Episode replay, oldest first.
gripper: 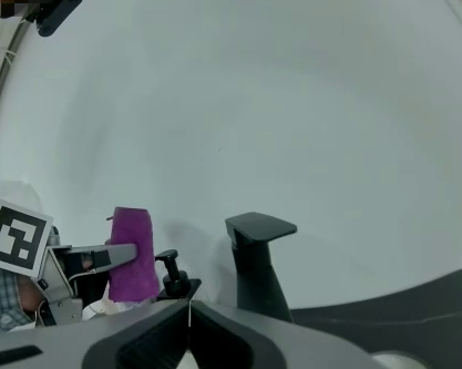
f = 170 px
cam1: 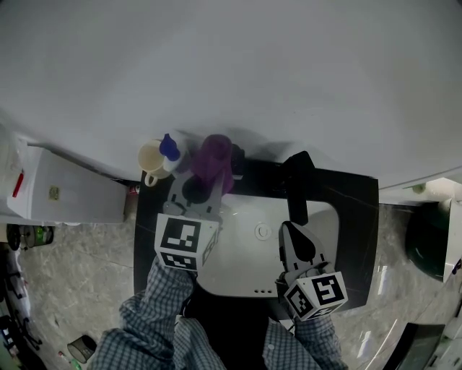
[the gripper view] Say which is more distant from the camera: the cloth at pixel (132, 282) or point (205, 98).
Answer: point (205, 98)
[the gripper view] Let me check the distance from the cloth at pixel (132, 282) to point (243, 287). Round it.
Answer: ~0.16 m
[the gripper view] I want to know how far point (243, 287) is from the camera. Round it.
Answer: ~0.16 m
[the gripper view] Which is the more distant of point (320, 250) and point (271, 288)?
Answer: point (320, 250)
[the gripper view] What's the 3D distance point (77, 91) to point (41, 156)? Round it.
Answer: ~0.34 m
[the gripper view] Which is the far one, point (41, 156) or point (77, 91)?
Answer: point (41, 156)
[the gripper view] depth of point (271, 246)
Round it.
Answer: ~0.25 m
